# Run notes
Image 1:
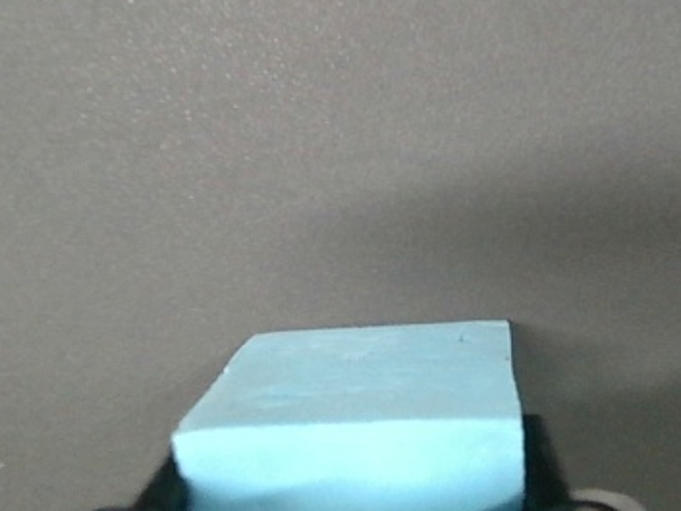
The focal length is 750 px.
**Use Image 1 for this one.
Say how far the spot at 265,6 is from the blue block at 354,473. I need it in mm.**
106 mm

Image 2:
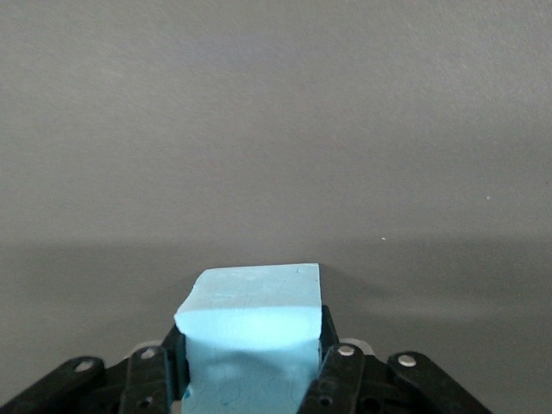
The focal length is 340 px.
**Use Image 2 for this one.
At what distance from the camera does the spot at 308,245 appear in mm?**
182 mm

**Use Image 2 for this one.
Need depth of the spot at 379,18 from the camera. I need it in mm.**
160 mm

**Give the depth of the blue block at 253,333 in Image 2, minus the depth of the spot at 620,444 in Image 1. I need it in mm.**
-44 mm

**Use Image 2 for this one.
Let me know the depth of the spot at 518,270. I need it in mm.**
179 mm

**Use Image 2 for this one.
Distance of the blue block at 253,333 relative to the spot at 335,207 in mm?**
79 mm

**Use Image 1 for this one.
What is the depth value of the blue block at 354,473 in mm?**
131 mm

